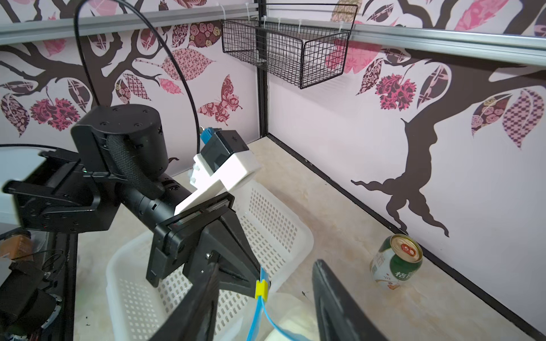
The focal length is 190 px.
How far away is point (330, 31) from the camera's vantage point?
46.7 centimetres

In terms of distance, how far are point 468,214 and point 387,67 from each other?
35.0cm

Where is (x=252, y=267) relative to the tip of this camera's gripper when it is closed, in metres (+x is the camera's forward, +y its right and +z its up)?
(0.086, -0.011, -0.043)

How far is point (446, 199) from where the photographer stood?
1.439 feet

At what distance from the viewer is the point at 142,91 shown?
58.1cm

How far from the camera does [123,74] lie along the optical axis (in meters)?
0.535

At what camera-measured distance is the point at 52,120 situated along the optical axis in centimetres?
49.6

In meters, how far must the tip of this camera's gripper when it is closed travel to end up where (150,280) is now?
0.143

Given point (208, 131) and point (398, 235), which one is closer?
point (208, 131)

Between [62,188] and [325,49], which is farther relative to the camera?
[325,49]

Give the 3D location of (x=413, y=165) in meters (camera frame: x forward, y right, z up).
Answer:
(0.469, 0.365, -0.008)

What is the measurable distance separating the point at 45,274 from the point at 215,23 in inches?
29.87

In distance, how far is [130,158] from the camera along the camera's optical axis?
0.178 metres

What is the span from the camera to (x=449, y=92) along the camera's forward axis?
37.0 cm

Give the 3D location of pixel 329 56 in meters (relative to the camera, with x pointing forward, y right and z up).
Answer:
(0.517, 0.173, 0.265)

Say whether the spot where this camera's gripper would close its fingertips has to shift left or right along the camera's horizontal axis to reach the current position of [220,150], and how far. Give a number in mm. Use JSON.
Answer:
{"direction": "left", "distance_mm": 36}

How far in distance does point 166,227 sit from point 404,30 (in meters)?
0.488

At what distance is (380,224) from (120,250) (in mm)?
627

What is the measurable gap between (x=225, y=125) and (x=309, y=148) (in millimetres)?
355

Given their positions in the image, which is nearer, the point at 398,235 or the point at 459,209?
the point at 398,235

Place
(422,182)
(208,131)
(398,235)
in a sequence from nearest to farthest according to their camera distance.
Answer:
1. (208,131)
2. (398,235)
3. (422,182)

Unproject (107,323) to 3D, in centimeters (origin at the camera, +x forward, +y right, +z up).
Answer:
(38.4, -31.5, -30.5)

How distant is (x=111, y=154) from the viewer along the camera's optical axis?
17.7 cm

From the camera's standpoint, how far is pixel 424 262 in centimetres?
45.4

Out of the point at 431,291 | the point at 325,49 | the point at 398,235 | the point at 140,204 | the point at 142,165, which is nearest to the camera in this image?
the point at 142,165

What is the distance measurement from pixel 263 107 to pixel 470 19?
635 millimetres

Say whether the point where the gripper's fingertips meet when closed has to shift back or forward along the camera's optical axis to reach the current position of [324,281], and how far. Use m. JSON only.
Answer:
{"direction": "back", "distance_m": 0.017}
